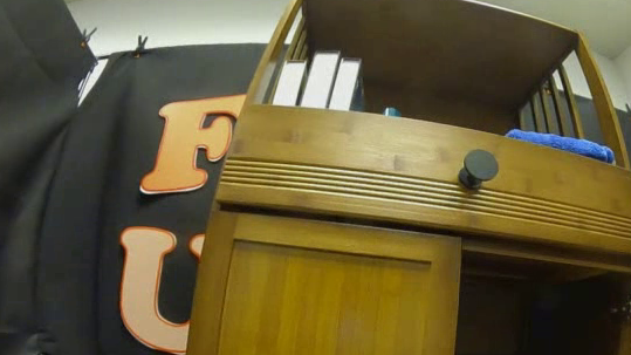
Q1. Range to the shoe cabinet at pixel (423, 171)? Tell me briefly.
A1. Somewhere near 403 mm.

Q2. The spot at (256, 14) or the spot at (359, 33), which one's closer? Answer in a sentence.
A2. That would be the spot at (359, 33).

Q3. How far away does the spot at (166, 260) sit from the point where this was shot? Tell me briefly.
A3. About 770 mm.

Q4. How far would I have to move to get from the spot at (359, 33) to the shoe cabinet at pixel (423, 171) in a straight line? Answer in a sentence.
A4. It's about 542 mm.

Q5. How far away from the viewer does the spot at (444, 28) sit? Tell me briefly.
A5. 734 mm or so.

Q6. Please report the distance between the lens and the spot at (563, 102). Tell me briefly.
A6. 710 mm from the camera.

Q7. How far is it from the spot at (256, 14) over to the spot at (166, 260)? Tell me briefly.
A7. Just about 1230 mm.

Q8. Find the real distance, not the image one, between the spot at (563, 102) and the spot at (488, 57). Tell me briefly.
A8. About 206 mm.

